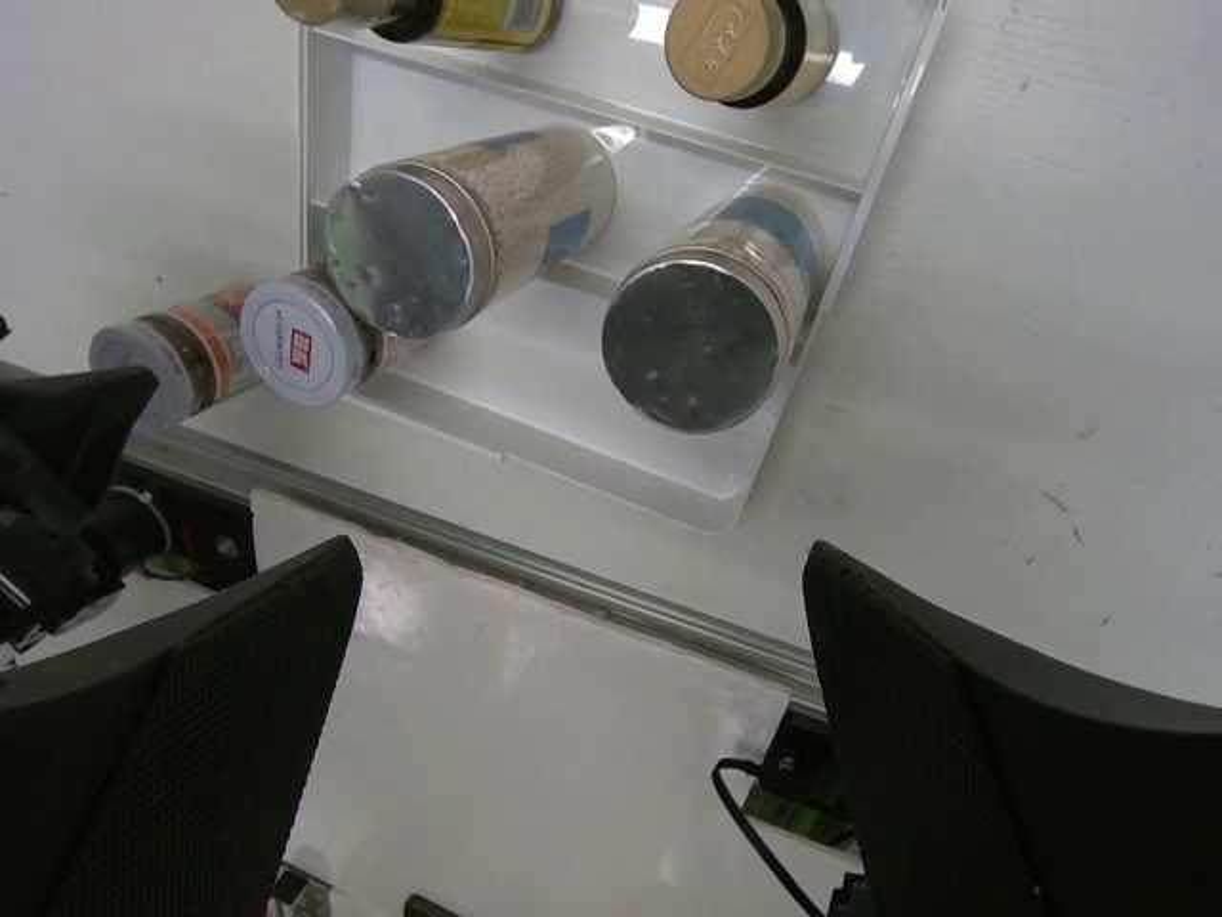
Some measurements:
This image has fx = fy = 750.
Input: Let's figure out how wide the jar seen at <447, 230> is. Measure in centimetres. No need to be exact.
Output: The jar seen at <447, 230>: about 5 cm.
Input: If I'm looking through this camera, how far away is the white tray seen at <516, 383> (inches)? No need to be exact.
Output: I'd estimate 17 in.
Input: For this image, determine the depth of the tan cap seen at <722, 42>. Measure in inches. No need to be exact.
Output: I'd say 7 in.
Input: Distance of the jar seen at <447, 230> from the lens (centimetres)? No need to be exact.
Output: Around 24 cm.
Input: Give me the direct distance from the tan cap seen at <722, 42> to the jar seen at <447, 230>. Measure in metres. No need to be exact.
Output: About 0.10 m.
